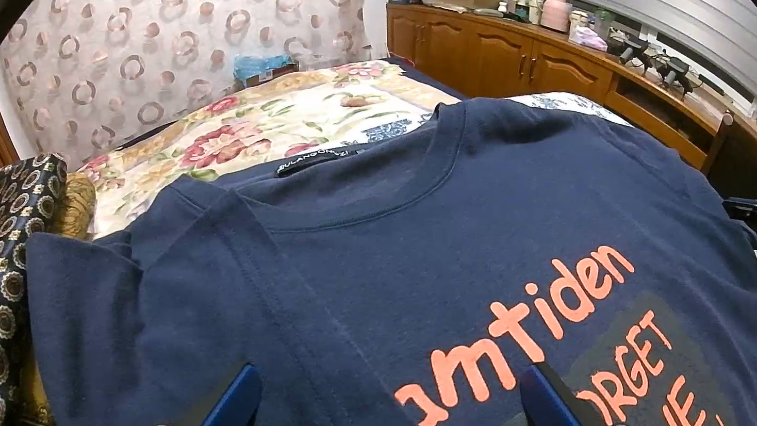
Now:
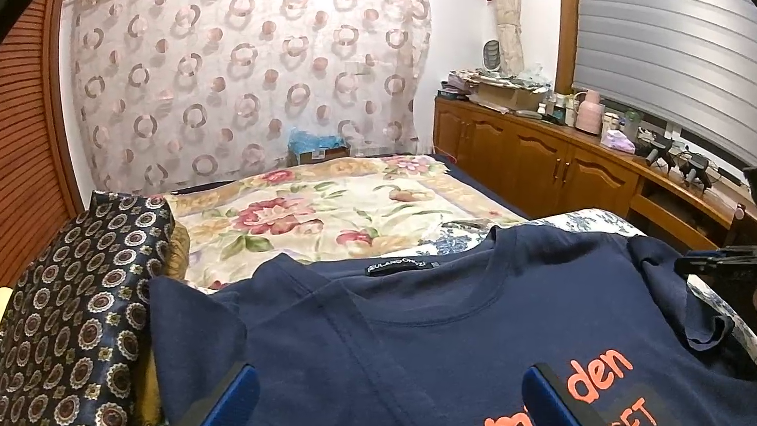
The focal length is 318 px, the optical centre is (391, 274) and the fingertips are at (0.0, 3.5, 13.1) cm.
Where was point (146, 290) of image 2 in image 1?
[23, 254]
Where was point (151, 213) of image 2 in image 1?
[36, 171]
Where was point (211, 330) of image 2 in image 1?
[89, 281]
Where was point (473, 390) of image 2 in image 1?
[415, 309]
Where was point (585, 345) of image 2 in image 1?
[570, 240]
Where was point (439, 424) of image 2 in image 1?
[354, 366]
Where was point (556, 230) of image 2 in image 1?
[517, 104]
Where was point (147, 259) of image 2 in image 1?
[26, 221]
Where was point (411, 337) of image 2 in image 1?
[327, 243]
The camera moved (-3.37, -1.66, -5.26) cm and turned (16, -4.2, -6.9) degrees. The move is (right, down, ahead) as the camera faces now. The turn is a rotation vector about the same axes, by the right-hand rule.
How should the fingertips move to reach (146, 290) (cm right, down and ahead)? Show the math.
Same point in image 1: (23, 254)
Lens distortion: too large to triangulate
Estimated depth: about 13.6 cm
Right of the camera: about -13.5 cm
Down from the camera: about 0.8 cm
From the fingertips = (right, down, depth) - fingertips = (-13.5, 0.8, 13.6) - (0.0, 3.5, 13.1) = (-13.5, -2.7, 0.5) cm
Between the fingers? no
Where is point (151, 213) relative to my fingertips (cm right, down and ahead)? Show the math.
Same point in image 1: (36, 171)
Lens distortion: too large to triangulate
Estimated depth: about 17.8 cm
Right of the camera: about -17.3 cm
Down from the camera: about -4.5 cm
From the fingertips = (right, down, depth) - fingertips = (-17.3, -4.5, 17.8) - (0.0, 3.5, 13.1) = (-17.3, -8.0, 4.7) cm
Between the fingers? no
